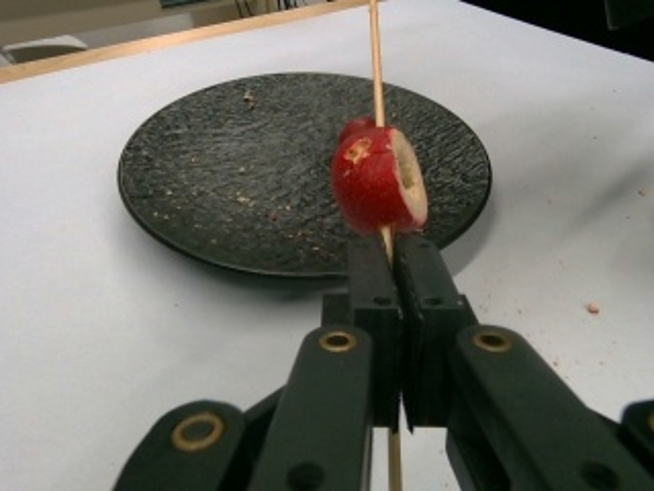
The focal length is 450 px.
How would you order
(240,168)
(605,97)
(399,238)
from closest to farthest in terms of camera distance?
(399,238), (240,168), (605,97)

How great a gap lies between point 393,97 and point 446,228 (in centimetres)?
14.3

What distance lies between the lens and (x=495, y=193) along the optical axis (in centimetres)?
26.9

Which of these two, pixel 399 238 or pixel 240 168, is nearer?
pixel 399 238

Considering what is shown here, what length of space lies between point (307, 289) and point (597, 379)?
0.424 ft

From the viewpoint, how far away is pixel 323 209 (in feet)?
0.788

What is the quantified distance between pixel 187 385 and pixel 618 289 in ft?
0.671

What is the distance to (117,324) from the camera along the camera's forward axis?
194mm

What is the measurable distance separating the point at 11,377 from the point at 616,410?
0.235m

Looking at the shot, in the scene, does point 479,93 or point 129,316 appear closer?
point 129,316

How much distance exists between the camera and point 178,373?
17.7 centimetres

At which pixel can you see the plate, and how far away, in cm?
(217, 174), 25.6 cm

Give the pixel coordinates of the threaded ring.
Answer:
(379,181)

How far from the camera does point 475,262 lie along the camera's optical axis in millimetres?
226

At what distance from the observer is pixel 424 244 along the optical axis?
4.13 inches

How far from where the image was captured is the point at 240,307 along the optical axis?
20.2cm

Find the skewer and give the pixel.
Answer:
[377,62]

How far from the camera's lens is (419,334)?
77 millimetres

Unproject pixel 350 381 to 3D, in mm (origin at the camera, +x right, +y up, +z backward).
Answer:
(3, -19, -62)

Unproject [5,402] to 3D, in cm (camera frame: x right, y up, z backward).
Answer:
(-12.0, -5.8, -16.8)
